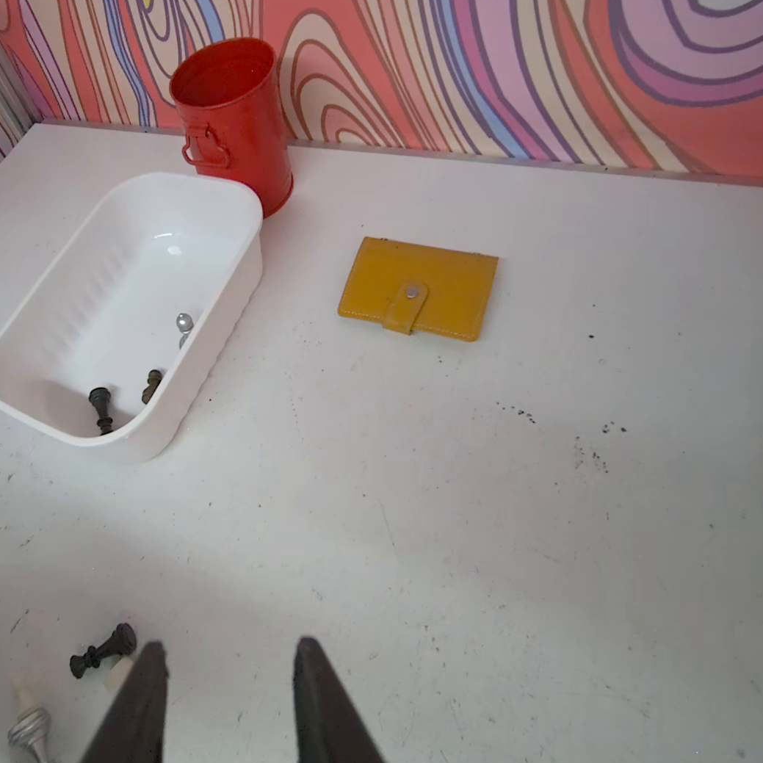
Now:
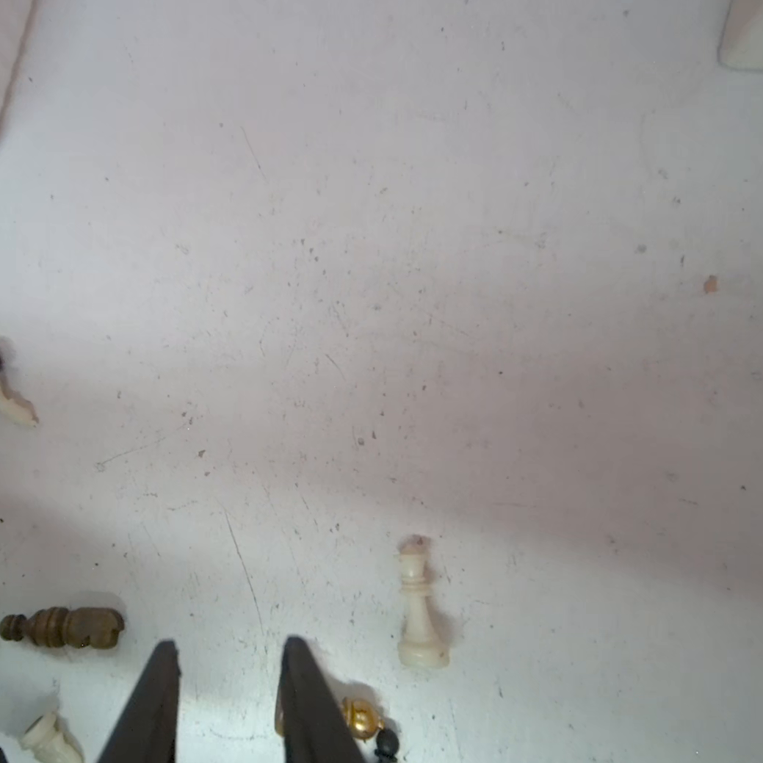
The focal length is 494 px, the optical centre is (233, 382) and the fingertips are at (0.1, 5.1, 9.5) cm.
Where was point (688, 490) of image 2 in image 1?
out of view
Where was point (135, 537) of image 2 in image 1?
out of view
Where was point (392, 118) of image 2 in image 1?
[511, 544]
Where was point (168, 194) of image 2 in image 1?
[311, 540]
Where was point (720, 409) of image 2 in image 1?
out of view
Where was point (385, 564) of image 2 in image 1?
out of view
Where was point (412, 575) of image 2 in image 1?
out of view
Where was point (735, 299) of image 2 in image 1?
out of view
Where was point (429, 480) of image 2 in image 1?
out of view
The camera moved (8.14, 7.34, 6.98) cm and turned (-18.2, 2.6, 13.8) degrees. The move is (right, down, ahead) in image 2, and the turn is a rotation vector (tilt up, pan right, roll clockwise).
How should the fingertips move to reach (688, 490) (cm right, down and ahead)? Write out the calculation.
Match in image 1: out of view, so can't triangulate
Depth ~ 18.7 cm
Right of the camera ~ 17.3 cm
Down from the camera ~ 3.8 cm
Offset = (right, down, depth) - fingertips = (17.3, 3.8, 18.7) - (0.1, 5.1, 9.5) = (17.2, -1.3, 9.2) cm
If I closed now, would that point be between the fingertips? no
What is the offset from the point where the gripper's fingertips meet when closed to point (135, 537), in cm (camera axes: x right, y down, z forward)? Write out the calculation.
Match in image 1: out of view, so can't triangulate
Depth ~ 24.5 cm
Right of the camera ~ -4.8 cm
Down from the camera ~ 7.1 cm
Offset = (right, down, depth) - fingertips = (-4.8, 7.1, 24.5) - (0.1, 5.1, 9.5) = (-4.9, 2.0, 15.0) cm
If I closed now, would that point be between the fingertips? no
